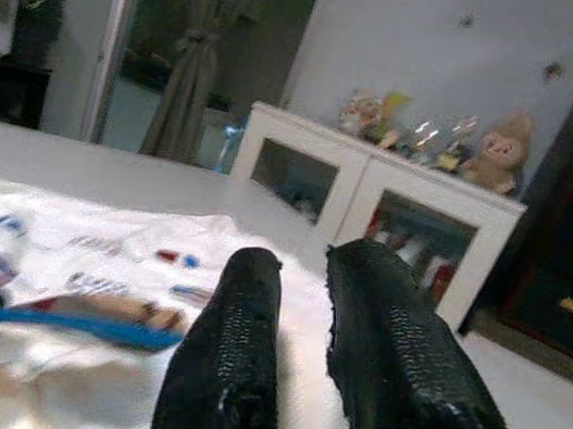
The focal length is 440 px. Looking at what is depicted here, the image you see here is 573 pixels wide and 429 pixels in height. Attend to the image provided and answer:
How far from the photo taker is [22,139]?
0.836 m

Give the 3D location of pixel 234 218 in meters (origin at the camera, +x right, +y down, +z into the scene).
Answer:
(-0.096, 0.008, 0.799)

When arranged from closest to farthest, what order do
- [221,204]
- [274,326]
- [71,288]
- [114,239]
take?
[274,326] → [71,288] → [114,239] → [221,204]

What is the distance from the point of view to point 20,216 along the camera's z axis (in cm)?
47.9

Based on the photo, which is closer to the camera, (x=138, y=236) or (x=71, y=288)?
(x=71, y=288)

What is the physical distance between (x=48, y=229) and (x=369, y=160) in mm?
861

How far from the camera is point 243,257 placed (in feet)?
0.295

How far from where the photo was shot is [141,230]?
0.577 m

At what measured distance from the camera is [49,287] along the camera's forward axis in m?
0.379

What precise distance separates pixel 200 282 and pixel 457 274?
2.594ft

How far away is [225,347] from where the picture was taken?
64 mm

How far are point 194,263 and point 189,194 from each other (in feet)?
1.015

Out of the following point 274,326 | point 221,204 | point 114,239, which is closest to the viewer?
point 274,326

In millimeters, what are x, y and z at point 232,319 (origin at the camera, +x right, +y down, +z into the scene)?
(-9, 17, 69)

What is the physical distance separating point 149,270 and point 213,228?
19.6 centimetres

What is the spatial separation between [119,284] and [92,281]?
1.04 inches

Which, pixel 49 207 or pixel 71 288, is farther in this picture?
pixel 49 207

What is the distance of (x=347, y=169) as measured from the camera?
1198 millimetres

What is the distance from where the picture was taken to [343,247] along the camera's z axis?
0.094 m

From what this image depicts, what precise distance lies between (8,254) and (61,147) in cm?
52.7

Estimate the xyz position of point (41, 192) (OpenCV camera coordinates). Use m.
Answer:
(-0.321, -0.028, 0.563)

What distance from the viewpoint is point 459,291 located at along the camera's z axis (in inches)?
43.20

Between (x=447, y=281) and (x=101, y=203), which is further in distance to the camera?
(x=447, y=281)
